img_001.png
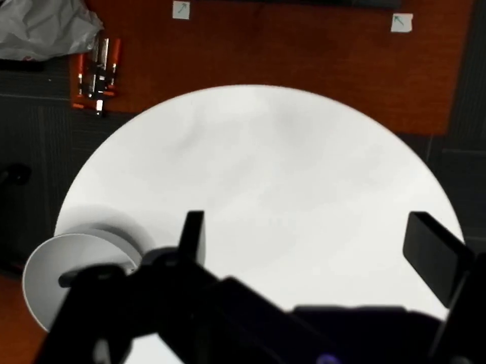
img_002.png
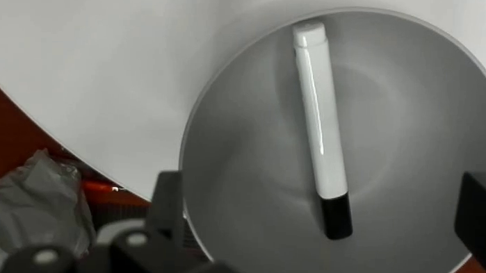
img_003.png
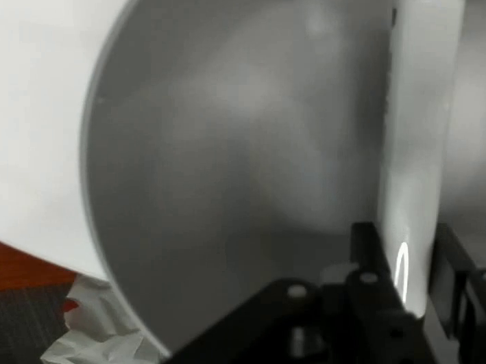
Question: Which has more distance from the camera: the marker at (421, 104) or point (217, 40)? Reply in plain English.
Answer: It would be point (217, 40).

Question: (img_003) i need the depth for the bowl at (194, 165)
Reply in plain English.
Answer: Somewhere near 17.7 centimeters.

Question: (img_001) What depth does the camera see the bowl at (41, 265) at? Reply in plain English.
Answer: The camera is 51.4 centimeters from the bowl at (41, 265).

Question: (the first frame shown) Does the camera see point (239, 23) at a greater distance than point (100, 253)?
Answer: yes

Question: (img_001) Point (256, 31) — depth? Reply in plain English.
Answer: 120.7 centimeters, roughly.

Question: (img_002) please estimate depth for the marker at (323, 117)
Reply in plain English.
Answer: It's roughly 26.4 centimeters from the lens.

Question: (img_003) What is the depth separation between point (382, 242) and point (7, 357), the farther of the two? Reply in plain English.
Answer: 105.8 centimeters behind.

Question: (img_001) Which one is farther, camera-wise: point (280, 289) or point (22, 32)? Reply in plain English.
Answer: I think point (22, 32).

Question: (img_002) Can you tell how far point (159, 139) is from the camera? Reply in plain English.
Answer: The camera is 32.6 centimeters from point (159, 139).

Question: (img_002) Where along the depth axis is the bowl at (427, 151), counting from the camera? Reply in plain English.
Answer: Roughly 32.2 centimeters from the viewpoint.

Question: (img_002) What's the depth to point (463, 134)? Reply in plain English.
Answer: It's about 30.3 centimeters away.

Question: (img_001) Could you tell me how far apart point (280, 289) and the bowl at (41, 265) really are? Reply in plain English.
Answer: Estimated: 33.9 centimeters.

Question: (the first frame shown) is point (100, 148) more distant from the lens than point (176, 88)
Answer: no

